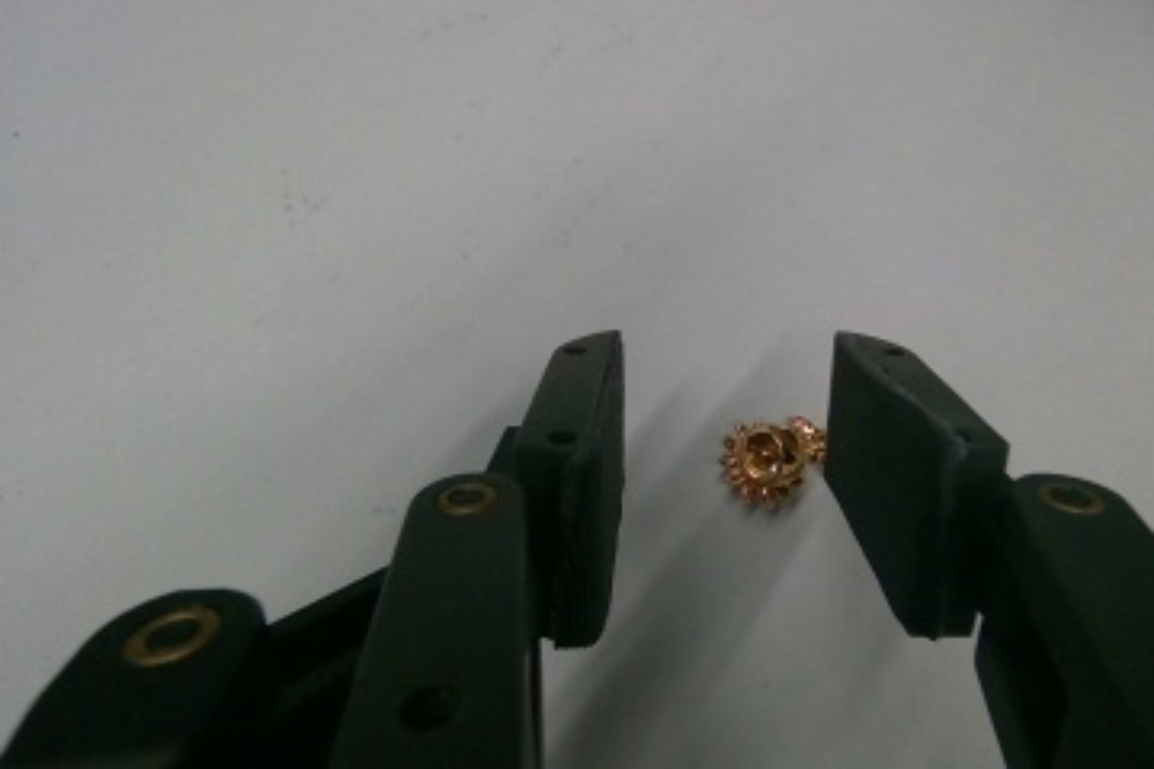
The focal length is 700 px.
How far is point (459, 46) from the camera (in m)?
0.148
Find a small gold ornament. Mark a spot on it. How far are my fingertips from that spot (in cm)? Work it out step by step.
Where the fingertips would meet: at (739, 431), depth ≈ 11.4 cm
Small gold ornament: at (770, 453), depth ≈ 11.7 cm
Ahead = object depth - fingertip depth = 11.7 - 11.4 = 0.3 cm
Right of the fingertips ≈ 0.6 cm
Down from the fingertips ≈ 0.4 cm
Total distance = √(ahead² + right² + down²) = √(0.3² + 0.6² + 0.4²) = 0.8 cm
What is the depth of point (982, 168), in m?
0.150
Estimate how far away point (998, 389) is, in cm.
12.9
